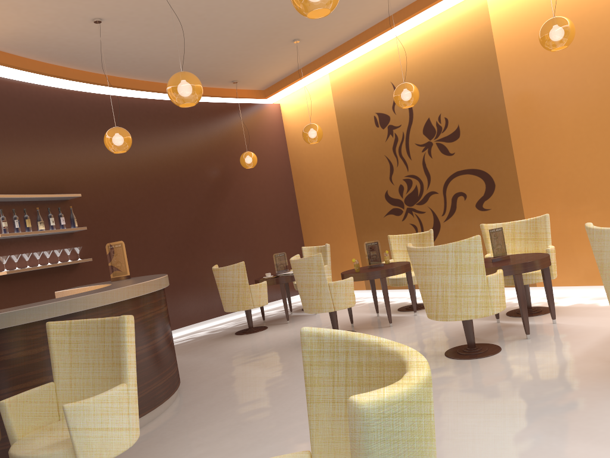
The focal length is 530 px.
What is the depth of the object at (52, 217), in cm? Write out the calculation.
Endpoints: (48, 207), (52, 230)
True size ≈ 28.7 cm
Size in the image = √((52 − 48)² + (230 − 207)²) = 23 px
Distance from the camera = focal length × true size / size in the image = 530 × 28.7 / 23 = 661.3 cm
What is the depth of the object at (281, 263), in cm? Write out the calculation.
Endpoints: (279, 252), (282, 273)
True size ≈ 32.7 cm
Size in the image = √((282 − 279)² + (273 − 252)²) = 21 px
Distance from the camera = focal length × true size / size in the image = 530 × 32.7 / 21 = 825.3 cm
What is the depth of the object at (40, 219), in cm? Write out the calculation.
Endpoints: (38, 207), (41, 230)
True size ≈ 28.4 cm
Size in the image = √((41 − 38)² + (230 − 207)²) = 23 px
Distance from the camera = focal length × true size / size in the image = 530 × 28.4 / 23 = 654.4 cm
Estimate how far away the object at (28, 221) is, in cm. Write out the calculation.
Endpoints: (25, 208), (28, 232)
True size ≈ 28.9 cm
Size in the image = √((28 − 25)² + (232 − 208)²) = 24 px
Distance from the camera = focal length × true size / size in the image = 530 × 28.9 / 24 = 638.2 cm
